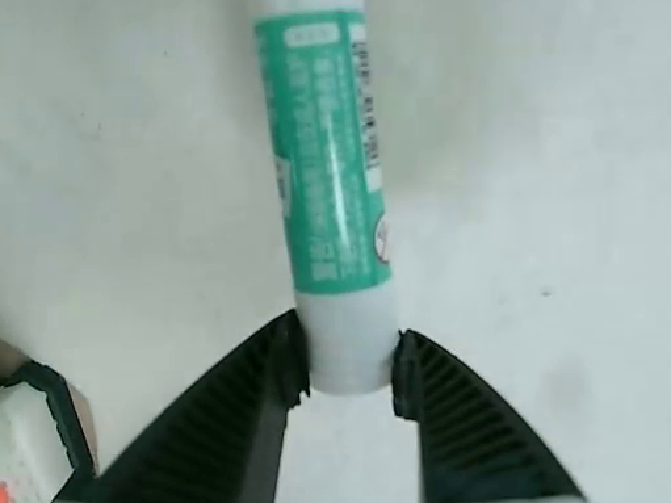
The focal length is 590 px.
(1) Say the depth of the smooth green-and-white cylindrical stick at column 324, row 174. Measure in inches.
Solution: 4.4 inches
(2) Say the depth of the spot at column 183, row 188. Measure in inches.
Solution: 6.5 inches
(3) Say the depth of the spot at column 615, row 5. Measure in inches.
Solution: 4.4 inches
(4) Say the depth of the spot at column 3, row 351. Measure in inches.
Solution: 8.7 inches
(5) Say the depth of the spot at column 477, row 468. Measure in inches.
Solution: 3.5 inches
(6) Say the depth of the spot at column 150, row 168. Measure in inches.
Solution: 6.5 inches
